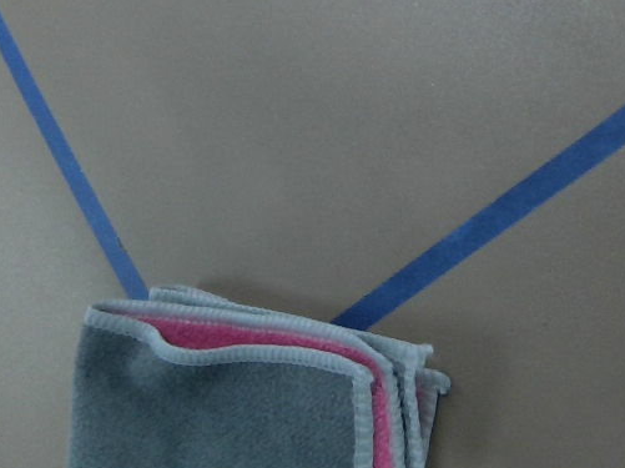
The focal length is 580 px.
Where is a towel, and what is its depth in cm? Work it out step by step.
Pixel: (198, 383)
Edge pixels: (75, 381), (448, 381)
Size in the image = 448 - 75 = 373 px
Actual size ≈ 13.2 cm
Depth = focal length × actual size / size in the image = 580 × 13.2 / 373 = 20.5 cm
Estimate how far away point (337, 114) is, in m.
0.22
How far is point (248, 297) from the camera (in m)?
0.23
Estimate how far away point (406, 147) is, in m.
0.21
